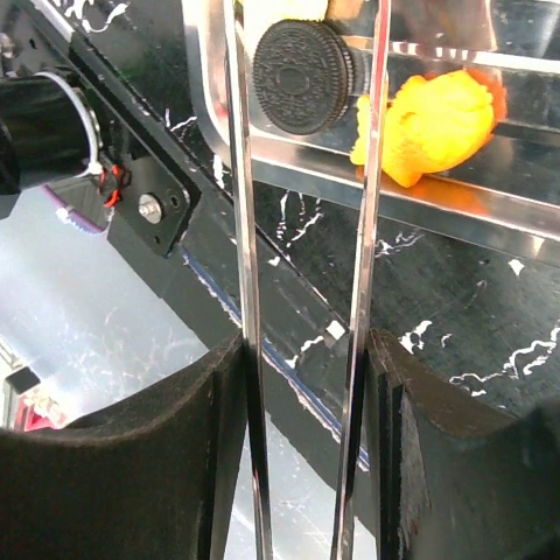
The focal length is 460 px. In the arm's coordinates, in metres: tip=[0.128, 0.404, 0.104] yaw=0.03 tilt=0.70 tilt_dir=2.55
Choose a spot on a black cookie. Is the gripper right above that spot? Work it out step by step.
Black cookie: at (301, 76)
Where the gripper would land: (417, 248)
Gap right in the image: about -0.051 m
Gap up in the image: about 0.072 m
Image right, in the arm's axes = (cos(yaw), sin(yaw)) = (cos(0.03), sin(0.03)) = (1.000, 0.030)
Image up, in the arm's axes = (-sin(yaw), cos(yaw)) = (-0.030, 1.000)
Move = gap right * image right + gap up * image up = -0.051 * (1.000, 0.030) + 0.072 * (-0.030, 1.000) = (-0.053, 0.070) m
Target = tip + move = (0.128, 0.404) + (-0.053, 0.070) = (0.075, 0.474) m
Distance to move = sqrt((-0.053)^2 + 0.070^2) = 0.088 m
Lined up (within 0.02 m)? 0.088 >= 0.02, so no
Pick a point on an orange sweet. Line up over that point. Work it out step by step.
Orange sweet: at (426, 123)
Where the gripper would land: (417, 248)
Gap right in the image: about 0.006 m
Gap up in the image: about 0.058 m
Image right, in the arm's axes = (cos(yaw), sin(yaw)) = (cos(0.03), sin(0.03)) = (1.000, 0.030)
Image up, in the arm's axes = (-sin(yaw), cos(yaw)) = (-0.030, 1.000)
Move = gap right * image right + gap up * image up = 0.006 * (1.000, 0.030) + 0.058 * (-0.030, 1.000) = (0.004, 0.058) m
Target = tip + move = (0.128, 0.404) + (0.004, 0.058) = (0.132, 0.462) m
Distance to move = sqrt(0.004^2 + 0.058^2) = 0.058 m
Lined up already (within 0.02 m)? 0.058 >= 0.02, so no
